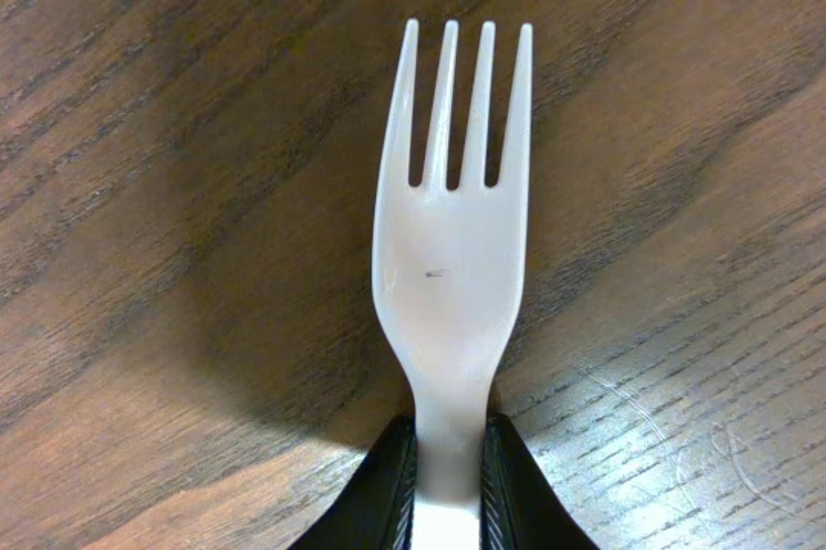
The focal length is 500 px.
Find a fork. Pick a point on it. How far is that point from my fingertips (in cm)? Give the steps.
Where the fingertips would meet: pixel (444, 455), depth ≈ 9.5 cm
Fork: pixel (447, 243), depth ≈ 8.2 cm
Forward = object depth − fingertip depth = 8.2 − 9.5 = -1.3 cm
Right of the fingertips ≈ 0.1 cm
Down from the fingertips ≈ -4.0 cm
Straight-line distance = √(forward² + right² + down²) = √((-1.3)² + 0.1² + (-4.0)²) = 4.2 cm
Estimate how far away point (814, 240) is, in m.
0.085
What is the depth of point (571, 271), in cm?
8.7
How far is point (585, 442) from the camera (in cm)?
9.7
